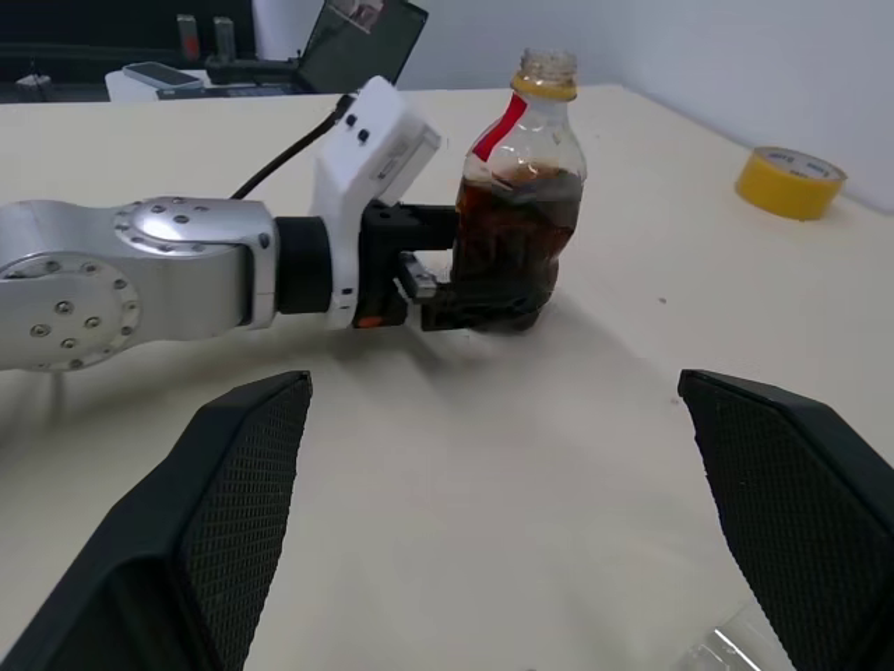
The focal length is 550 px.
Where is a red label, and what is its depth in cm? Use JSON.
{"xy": [489, 143], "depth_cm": 27.3}
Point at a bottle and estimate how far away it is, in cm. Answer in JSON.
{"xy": [525, 167], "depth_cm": 26.8}
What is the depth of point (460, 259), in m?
0.30
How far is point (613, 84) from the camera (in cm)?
77.9
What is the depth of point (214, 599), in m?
0.06
